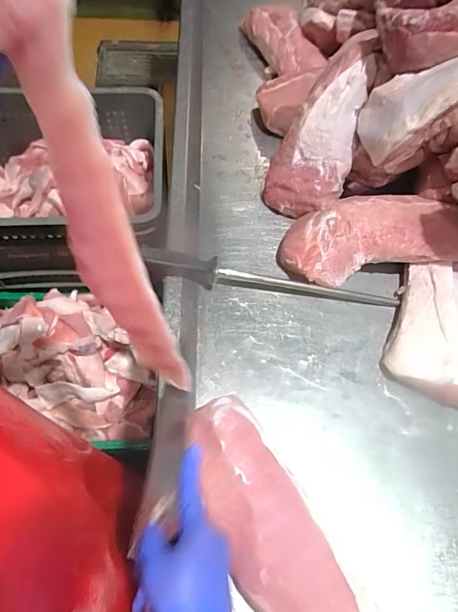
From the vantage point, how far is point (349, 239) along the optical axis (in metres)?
0.664

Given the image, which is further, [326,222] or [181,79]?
[181,79]

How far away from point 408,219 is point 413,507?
418mm

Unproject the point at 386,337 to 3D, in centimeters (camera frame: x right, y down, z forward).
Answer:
(24.2, 4.9, 66.6)

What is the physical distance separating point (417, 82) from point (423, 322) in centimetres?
36.2

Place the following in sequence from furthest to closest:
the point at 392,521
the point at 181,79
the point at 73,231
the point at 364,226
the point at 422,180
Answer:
1. the point at 181,79
2. the point at 422,180
3. the point at 364,226
4. the point at 392,521
5. the point at 73,231

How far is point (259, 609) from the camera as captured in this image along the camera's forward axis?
0.455 meters

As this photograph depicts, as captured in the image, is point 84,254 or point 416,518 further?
point 416,518

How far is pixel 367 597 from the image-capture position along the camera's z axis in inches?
18.00

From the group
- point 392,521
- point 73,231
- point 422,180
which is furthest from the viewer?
point 422,180

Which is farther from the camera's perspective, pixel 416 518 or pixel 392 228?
pixel 392 228

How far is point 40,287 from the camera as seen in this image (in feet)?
3.256

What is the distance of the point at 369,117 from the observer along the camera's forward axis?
695mm

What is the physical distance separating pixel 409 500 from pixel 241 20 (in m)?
0.988

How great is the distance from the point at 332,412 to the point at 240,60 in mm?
791

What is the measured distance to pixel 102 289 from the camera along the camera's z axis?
14.46 inches

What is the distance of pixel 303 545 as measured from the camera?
47.6 centimetres

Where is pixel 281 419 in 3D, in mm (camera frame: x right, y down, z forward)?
(71, 154, 584)

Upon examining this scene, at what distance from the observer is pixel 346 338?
0.658 m

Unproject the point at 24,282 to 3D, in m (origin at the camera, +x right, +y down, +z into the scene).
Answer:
(-0.474, -0.055, 0.977)

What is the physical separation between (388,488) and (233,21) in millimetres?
981

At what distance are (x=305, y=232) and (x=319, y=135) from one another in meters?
0.171

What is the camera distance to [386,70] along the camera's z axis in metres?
0.709
